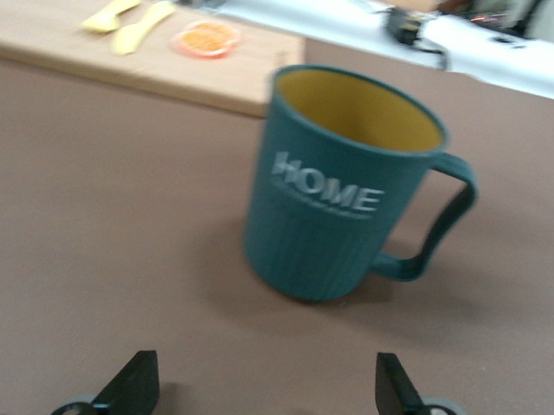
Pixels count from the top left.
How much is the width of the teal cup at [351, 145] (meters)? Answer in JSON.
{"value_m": 0.105}
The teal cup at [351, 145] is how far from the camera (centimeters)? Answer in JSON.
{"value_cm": 13.5}
